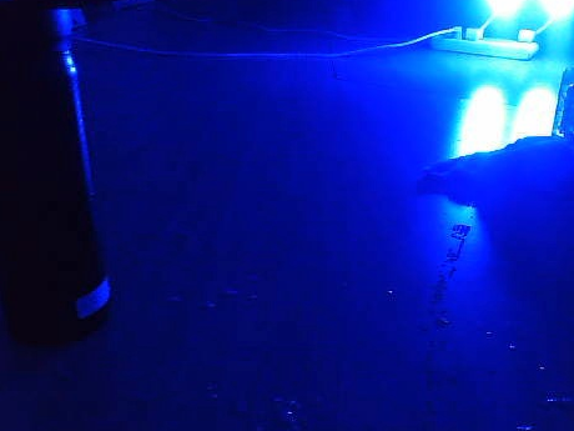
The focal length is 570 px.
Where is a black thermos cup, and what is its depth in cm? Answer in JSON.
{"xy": [13, 66], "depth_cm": 28.2}
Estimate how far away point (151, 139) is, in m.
0.782
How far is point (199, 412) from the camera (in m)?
0.323
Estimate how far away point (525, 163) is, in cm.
66.8
